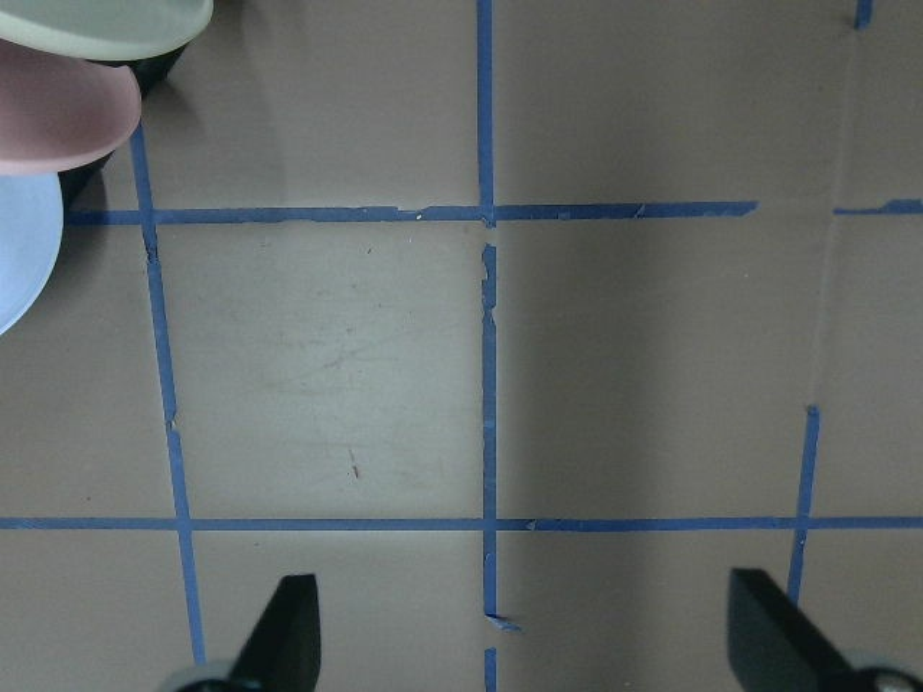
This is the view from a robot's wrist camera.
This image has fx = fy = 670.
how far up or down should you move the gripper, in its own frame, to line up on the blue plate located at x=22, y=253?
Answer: up: 8.9 cm
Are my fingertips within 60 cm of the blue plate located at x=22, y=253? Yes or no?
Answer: yes
